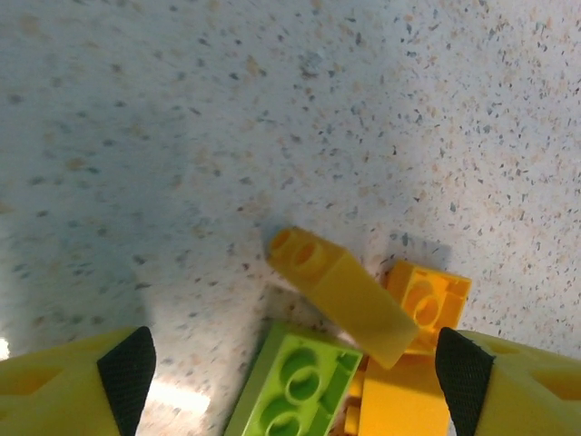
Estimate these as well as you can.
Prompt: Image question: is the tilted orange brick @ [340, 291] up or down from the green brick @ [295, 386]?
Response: up

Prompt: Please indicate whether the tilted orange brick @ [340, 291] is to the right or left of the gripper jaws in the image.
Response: right

